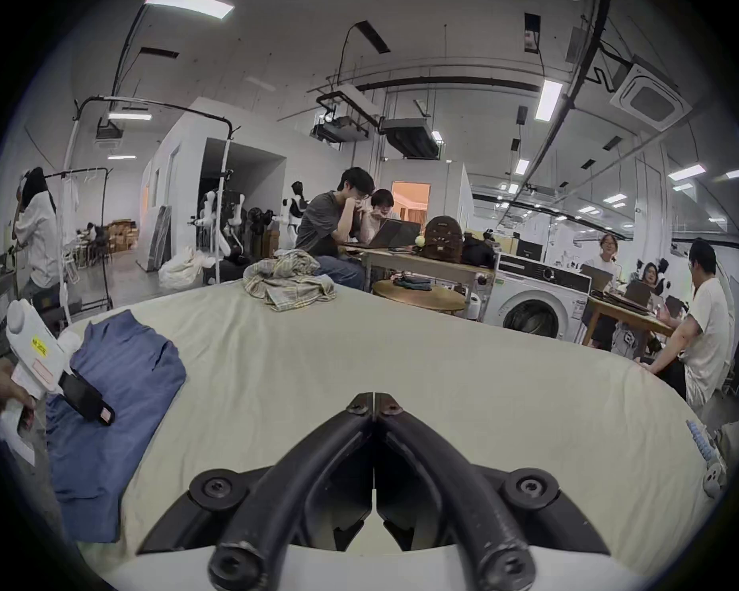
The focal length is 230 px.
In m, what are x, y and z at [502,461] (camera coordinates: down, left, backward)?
(0.235, -0.187, -0.227)

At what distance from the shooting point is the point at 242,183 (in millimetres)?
4645

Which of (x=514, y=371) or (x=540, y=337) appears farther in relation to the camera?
(x=540, y=337)

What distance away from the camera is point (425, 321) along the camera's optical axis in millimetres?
745

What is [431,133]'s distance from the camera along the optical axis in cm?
435.9

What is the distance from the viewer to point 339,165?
18.185 ft

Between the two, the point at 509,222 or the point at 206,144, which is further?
the point at 509,222

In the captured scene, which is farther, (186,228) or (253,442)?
(186,228)

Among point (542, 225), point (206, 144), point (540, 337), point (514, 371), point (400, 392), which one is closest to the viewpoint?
point (400, 392)

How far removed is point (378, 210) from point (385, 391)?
1837 millimetres

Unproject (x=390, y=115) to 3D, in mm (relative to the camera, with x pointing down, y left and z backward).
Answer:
(-4819, -547, -4784)

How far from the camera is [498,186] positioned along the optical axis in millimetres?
6103

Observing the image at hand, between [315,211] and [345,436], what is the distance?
59.57 inches

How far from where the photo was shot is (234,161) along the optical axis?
3.93 m

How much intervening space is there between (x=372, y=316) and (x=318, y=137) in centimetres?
612.8

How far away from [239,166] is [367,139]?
3379 millimetres

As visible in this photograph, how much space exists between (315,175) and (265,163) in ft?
4.16

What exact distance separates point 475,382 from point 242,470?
442 millimetres

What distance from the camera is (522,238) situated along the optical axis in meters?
6.12

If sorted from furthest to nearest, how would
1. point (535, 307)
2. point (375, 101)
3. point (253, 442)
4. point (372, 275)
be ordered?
point (375, 101) → point (372, 275) → point (535, 307) → point (253, 442)

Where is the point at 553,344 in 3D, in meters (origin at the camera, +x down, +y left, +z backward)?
(0.182, -0.683, -0.645)

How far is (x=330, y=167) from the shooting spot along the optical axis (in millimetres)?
5303

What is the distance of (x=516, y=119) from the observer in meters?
4.14
